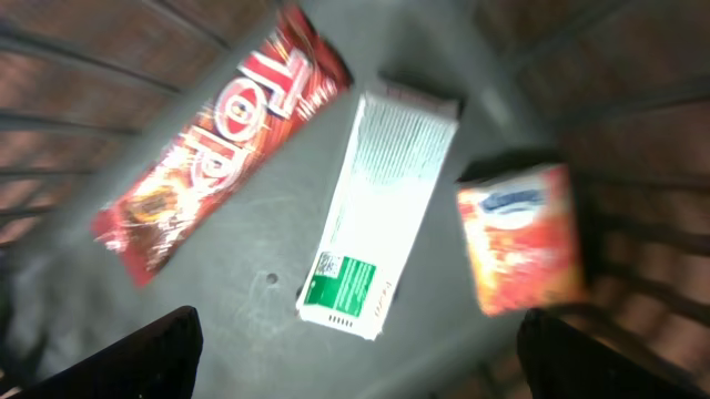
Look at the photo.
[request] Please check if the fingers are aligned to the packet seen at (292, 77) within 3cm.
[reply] nope
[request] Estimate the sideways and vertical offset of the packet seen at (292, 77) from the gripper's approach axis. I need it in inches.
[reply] In the tool frame, pointing the fingers straight at the packet seen at (292, 77) calls for a shift of 1.3in to the left and 1.9in up.
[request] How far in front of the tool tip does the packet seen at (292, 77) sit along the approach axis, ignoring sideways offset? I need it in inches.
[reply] The gripper's remaining advance to be level with the packet seen at (292, 77) is 4.9in.
